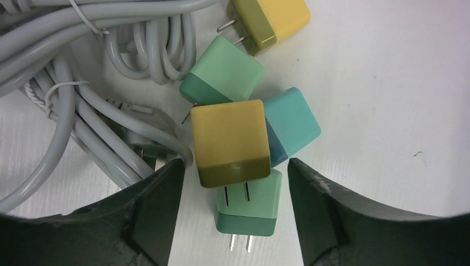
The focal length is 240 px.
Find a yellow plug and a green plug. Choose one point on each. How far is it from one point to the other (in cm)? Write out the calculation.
Yellow plug: at (266, 20), depth ≈ 15.4 cm
Green plug: at (249, 199), depth ≈ 15.5 cm
Difference across the image ≈ 11.6 cm
Depth difference = 15.5 - 15.4 = 0.1 cm
Distance = √(difference across the image² + depth difference²) = √(11.6² + 0.1²) = 11.6 cm
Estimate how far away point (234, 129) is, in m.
0.129
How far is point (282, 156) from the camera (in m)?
0.160
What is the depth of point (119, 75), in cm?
16.3
